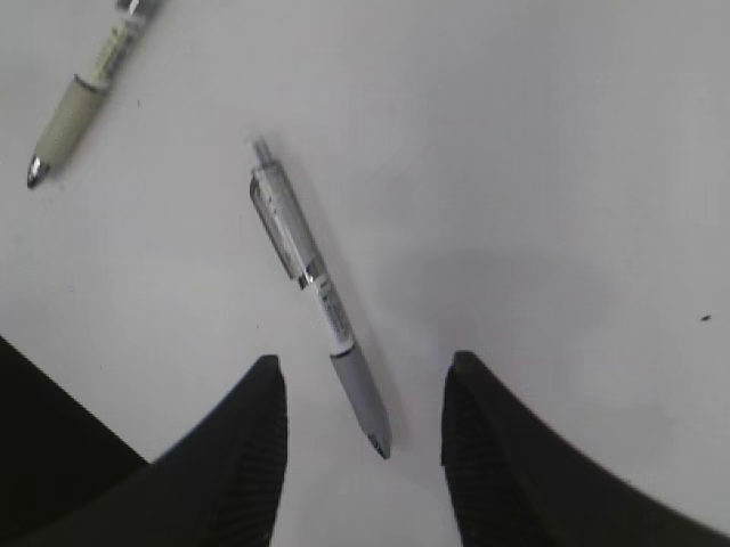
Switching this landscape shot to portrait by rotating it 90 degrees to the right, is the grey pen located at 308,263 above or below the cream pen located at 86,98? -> Below
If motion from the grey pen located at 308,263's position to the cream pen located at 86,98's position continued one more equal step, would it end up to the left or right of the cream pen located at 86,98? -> Left
